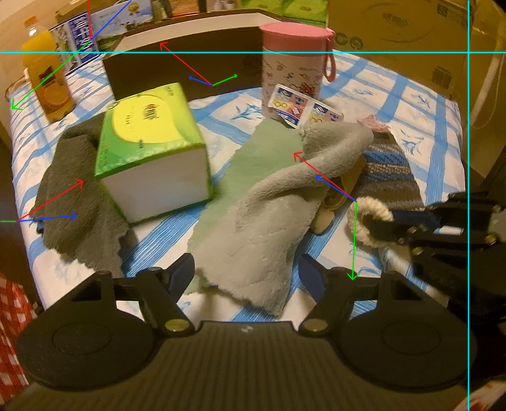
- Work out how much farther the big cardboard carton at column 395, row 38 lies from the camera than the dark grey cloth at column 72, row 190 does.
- approx. 19.8 centimeters
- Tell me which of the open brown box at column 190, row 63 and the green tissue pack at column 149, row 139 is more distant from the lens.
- the open brown box
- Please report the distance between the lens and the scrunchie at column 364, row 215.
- approx. 18.8 centimeters
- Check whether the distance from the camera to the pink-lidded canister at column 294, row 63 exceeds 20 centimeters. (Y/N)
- Y
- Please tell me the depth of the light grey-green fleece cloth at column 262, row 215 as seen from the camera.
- approx. 17.9 centimeters
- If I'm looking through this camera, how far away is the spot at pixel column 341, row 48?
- approx. 54.7 centimeters
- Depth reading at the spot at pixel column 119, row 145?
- approx. 18.1 centimeters
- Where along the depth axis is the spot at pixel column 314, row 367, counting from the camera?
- approx. 4.3 centimeters
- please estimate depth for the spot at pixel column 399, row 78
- approx. 44.5 centimeters
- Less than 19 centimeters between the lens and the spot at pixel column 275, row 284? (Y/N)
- Y
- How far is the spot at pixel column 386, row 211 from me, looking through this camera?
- approx. 17.0 centimeters
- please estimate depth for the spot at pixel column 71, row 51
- approx. 57.8 centimeters
